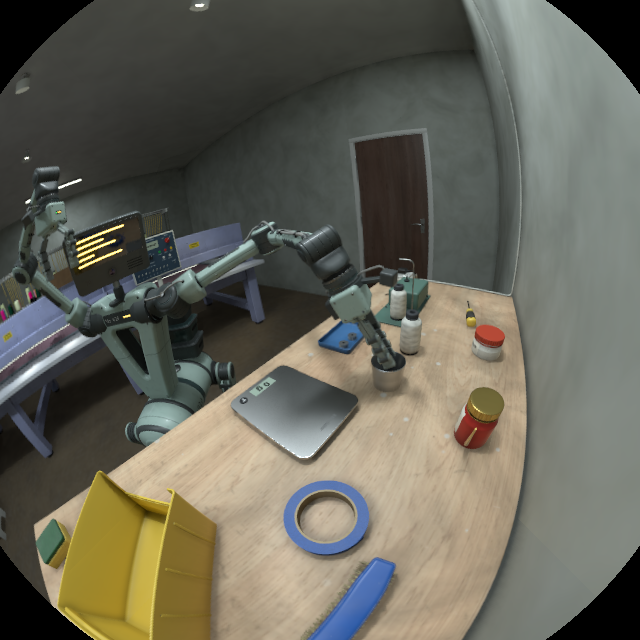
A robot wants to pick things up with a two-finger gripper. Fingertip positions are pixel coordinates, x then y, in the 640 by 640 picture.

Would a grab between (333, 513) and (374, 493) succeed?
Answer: Yes

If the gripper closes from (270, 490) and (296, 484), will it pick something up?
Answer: No

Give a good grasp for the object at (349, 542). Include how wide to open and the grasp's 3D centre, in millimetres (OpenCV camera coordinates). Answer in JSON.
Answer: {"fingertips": [[280, 531], [309, 524]], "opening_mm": 42, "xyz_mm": [-34, 281, 230]}

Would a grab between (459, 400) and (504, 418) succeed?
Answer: Yes

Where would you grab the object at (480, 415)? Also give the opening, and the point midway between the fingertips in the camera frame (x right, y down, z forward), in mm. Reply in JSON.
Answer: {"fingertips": [[458, 403], [502, 424]], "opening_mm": 86, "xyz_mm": [256, 150, 294]}

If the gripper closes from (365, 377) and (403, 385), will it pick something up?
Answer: Yes

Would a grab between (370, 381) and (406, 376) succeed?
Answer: Yes

